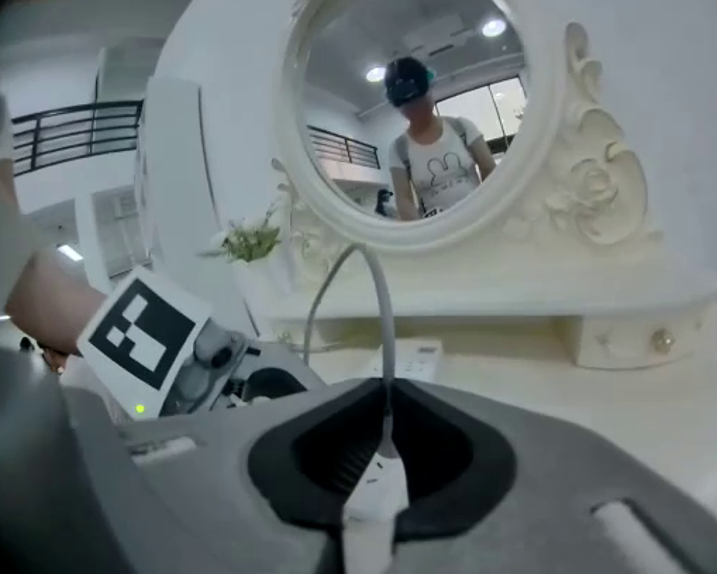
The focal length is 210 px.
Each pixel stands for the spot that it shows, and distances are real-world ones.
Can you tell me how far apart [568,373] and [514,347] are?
3.21 inches

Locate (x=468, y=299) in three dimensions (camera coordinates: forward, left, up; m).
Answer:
(0.220, -0.123, -0.016)

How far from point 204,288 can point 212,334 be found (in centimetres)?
83.0

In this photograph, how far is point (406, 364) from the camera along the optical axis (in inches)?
9.87

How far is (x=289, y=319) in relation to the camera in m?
0.410

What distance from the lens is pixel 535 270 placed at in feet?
0.767

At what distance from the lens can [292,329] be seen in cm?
43.0

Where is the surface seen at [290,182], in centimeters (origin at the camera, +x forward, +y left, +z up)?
(44.3, 15.7, 23.0)

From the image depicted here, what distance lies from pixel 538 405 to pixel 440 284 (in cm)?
20.6

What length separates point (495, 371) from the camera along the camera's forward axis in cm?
21.9

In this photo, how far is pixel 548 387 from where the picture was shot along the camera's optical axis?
162 millimetres

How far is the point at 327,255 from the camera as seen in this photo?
1.504 feet

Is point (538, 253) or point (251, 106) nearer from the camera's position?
point (538, 253)

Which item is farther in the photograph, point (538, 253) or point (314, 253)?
point (314, 253)

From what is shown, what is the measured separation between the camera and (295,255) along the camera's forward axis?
514 millimetres

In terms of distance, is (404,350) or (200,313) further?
(404,350)

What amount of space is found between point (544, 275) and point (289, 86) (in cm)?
62.2

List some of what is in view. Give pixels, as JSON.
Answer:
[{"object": "grey plug", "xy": [376, 492]}]
